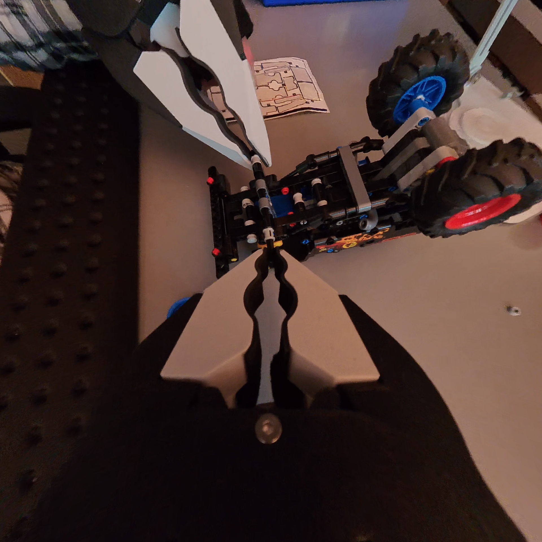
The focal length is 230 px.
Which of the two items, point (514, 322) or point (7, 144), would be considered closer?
point (514, 322)

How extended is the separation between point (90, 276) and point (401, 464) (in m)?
0.212

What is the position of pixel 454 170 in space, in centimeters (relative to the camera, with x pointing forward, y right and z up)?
(11.0, 8.8, 4.9)

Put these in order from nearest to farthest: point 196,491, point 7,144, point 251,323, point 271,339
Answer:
point 196,491
point 251,323
point 271,339
point 7,144

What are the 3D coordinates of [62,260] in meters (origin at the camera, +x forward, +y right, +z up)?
(0.177, -0.163, 0.008)

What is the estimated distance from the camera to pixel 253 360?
72 millimetres

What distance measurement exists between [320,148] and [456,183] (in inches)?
7.34

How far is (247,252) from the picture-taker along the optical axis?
0.693 feet

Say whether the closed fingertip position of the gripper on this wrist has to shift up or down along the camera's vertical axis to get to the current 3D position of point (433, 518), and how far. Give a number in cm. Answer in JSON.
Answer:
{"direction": "down", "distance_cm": 5.7}

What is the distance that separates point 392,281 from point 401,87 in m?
0.143

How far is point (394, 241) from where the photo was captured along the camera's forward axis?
0.222 meters

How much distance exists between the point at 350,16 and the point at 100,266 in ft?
1.695

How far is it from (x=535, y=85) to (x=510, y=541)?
539mm

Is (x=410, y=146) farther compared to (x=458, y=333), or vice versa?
(x=458, y=333)

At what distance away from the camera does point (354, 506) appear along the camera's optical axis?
0.130ft

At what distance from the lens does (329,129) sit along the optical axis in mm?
273

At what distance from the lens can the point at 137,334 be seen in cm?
17.8

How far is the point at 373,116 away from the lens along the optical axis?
0.157 metres

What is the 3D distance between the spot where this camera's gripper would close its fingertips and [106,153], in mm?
196

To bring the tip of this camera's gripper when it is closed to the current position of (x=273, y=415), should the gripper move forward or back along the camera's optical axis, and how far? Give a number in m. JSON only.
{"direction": "back", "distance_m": 0.100}

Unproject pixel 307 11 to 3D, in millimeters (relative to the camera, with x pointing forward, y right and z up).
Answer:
(363, 58, 413)

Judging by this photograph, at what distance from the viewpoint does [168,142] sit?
0.252 meters

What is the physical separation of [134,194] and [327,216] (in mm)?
186

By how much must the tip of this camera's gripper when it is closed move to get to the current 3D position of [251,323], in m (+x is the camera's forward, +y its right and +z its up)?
(-0.073, -0.007, -0.033)

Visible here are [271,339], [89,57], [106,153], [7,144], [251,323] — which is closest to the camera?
[251,323]

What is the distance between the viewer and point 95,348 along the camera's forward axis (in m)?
0.158
